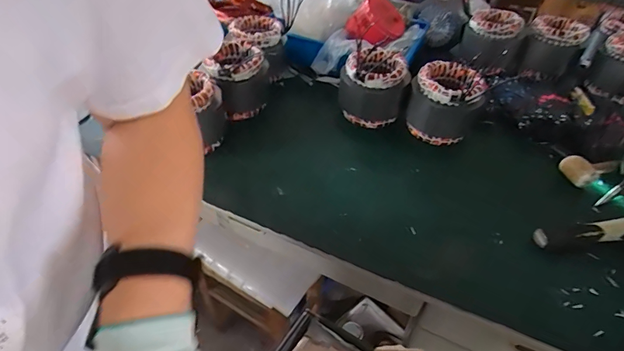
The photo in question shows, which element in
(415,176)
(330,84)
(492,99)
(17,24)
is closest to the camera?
(17,24)

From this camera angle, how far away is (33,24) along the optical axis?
18.4cm

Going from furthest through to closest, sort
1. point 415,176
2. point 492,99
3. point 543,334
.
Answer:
point 492,99, point 415,176, point 543,334

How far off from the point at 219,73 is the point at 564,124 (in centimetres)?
74.9

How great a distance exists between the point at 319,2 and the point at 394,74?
1.283 ft

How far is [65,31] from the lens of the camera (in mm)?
205

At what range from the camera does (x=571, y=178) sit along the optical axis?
74.3 cm

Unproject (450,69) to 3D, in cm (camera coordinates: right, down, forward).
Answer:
(29.5, -22.5, 82.2)

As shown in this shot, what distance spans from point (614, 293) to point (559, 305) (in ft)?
0.28

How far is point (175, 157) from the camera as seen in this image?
326mm

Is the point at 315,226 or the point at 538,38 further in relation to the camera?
the point at 538,38

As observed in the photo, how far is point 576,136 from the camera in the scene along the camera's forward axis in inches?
32.54

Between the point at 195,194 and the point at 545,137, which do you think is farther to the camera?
the point at 545,137

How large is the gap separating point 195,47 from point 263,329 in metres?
0.88

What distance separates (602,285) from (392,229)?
32.7 cm

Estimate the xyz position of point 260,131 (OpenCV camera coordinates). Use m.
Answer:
(-0.117, -0.100, 0.881)

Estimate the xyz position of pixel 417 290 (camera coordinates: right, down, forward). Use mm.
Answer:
(165, 180, 602)

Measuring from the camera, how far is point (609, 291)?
58.9 centimetres

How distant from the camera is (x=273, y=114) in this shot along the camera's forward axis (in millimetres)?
929

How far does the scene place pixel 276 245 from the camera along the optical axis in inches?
32.01

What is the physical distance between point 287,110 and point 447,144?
386 millimetres

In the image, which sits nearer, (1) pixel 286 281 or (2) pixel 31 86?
(2) pixel 31 86

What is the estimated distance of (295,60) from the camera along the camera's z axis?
104.1cm
